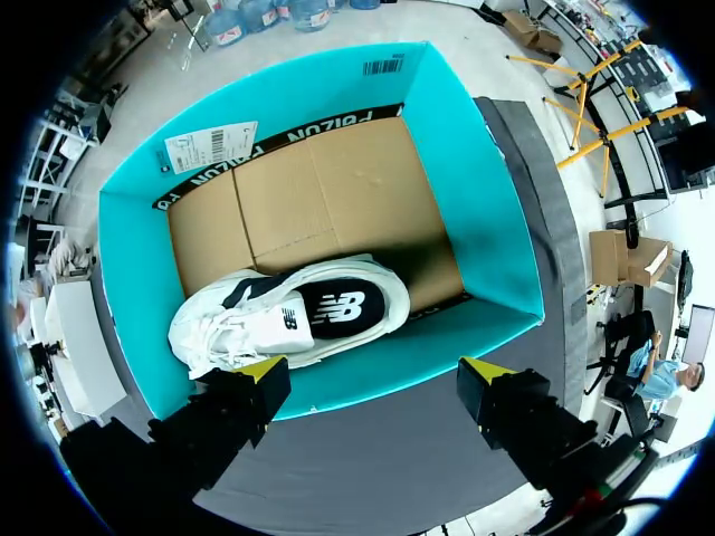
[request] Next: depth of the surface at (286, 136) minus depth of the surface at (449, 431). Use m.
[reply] -0.074m.
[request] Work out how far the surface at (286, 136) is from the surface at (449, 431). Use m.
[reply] 0.518m.
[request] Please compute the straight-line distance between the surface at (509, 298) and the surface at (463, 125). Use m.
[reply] 0.171m.
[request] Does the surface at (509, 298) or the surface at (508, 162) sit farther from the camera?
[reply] The surface at (508, 162).
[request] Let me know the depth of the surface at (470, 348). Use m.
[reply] 0.161m.
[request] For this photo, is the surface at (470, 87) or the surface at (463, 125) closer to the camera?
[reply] The surface at (463, 125).
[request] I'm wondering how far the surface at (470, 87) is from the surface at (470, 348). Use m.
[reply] 1.668m.
